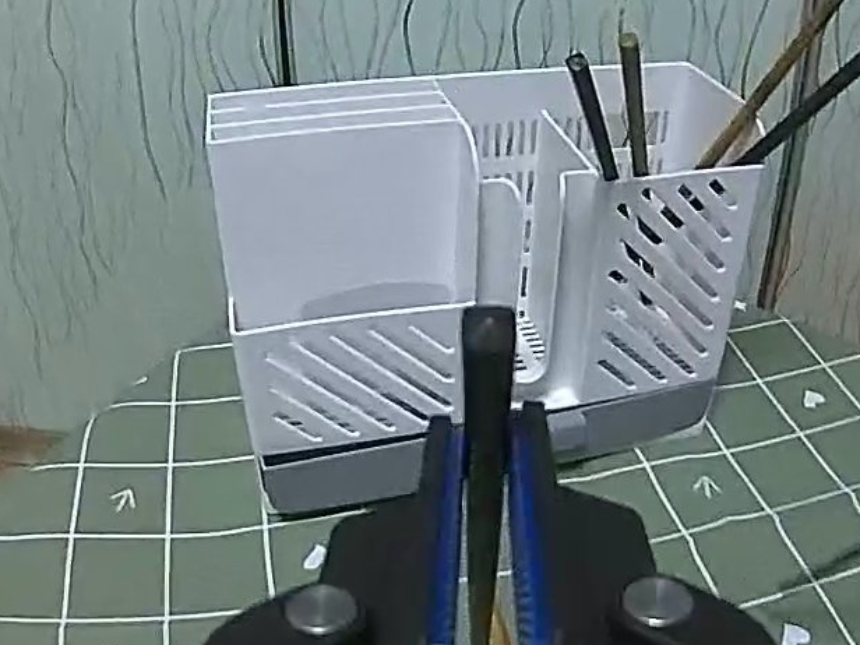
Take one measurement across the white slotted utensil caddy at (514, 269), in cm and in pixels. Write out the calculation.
Physical size ≈ 24.0 cm
Edges: (229, 307), (750, 238)
Apparent size = √((750 − 229)² + (307 − 238)²) = 526 px
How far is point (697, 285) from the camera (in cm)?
39.8
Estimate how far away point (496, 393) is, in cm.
11.1
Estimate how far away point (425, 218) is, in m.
0.36
